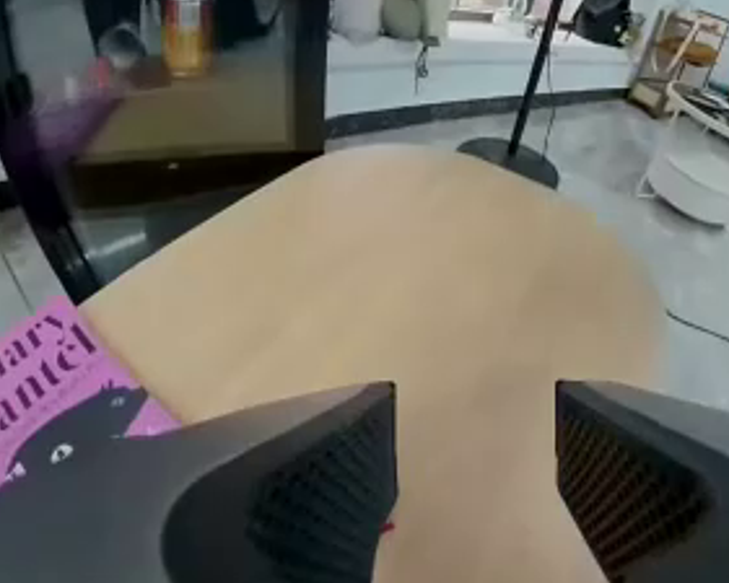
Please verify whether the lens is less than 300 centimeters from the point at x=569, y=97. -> yes
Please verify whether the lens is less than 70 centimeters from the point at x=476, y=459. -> yes
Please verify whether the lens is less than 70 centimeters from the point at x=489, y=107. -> no
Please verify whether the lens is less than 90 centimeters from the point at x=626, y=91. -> no
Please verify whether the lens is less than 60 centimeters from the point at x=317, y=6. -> yes
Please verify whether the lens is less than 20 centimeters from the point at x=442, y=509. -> no
